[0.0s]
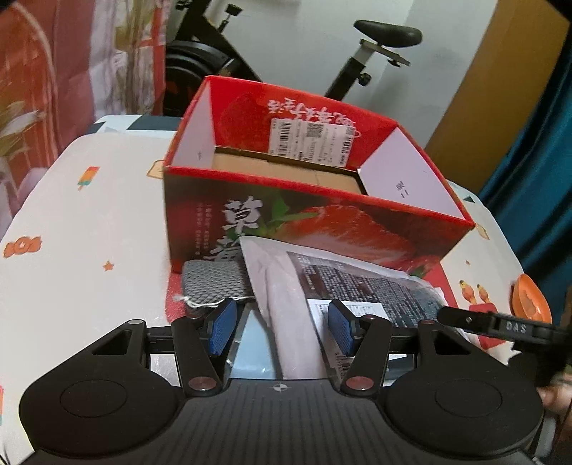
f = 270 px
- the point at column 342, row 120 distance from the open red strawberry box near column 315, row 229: 0.236 meters
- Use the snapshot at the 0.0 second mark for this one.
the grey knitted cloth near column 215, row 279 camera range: 0.211 meters
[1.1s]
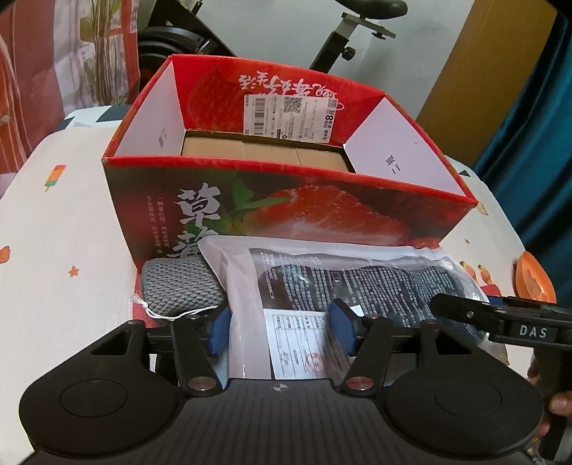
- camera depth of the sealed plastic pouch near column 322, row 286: 0.161 meters
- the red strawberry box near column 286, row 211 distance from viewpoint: 0.180 meters
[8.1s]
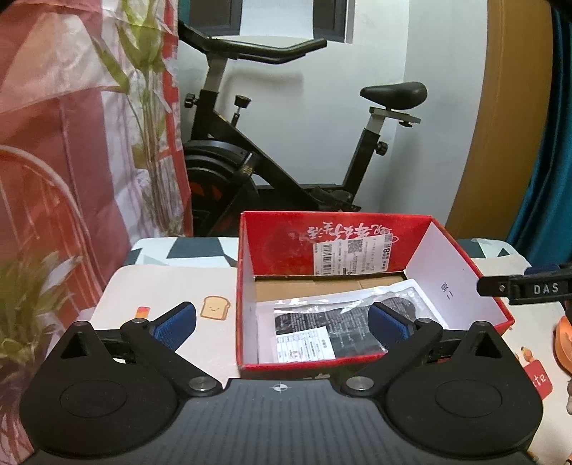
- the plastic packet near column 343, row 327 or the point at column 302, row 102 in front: the plastic packet near column 343, row 327
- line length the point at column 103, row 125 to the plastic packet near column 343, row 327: 0.475 meters
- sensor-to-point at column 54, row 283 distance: 0.247 meters
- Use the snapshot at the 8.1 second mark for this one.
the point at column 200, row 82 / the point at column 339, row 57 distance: 0.597 meters
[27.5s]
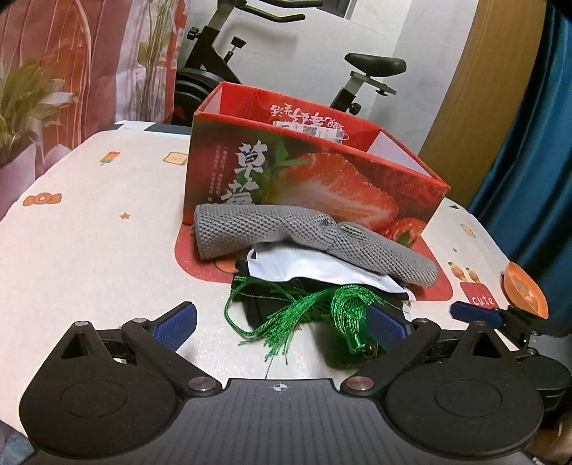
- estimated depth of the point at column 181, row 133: 0.492 meters
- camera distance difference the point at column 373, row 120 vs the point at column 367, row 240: 0.909 meters
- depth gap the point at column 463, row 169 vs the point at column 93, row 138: 0.399 meters
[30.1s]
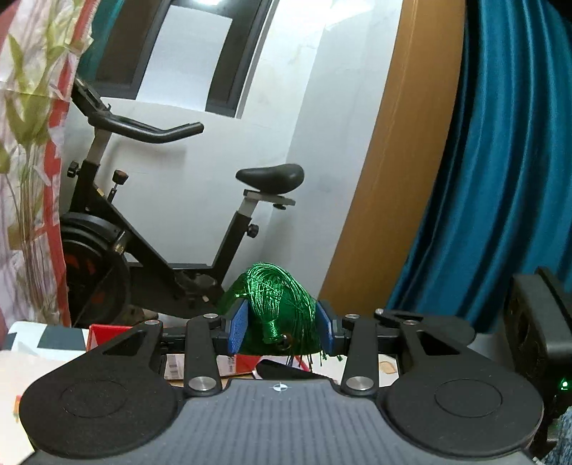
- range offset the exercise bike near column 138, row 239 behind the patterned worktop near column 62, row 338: 0.473 meters
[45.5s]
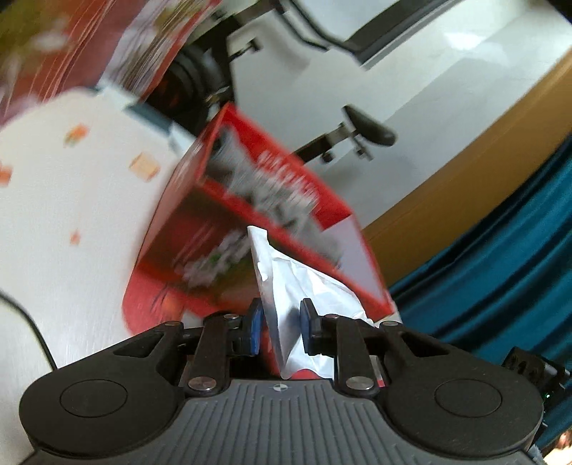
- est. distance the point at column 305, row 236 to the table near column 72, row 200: 0.308 meters
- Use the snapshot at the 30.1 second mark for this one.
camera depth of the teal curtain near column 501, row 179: 0.643 meters
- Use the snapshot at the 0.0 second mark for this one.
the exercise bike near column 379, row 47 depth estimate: 0.708 meters
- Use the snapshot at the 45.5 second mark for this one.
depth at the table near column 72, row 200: 0.212 meters
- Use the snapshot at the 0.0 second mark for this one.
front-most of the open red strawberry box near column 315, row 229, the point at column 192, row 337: the point at column 192, row 337
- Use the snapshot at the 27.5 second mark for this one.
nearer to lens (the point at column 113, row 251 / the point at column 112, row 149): the point at column 113, row 251
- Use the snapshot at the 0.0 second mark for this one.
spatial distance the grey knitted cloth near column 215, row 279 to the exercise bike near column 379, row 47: 0.957 meters
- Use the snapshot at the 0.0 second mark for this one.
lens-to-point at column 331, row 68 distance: 1.008 meters
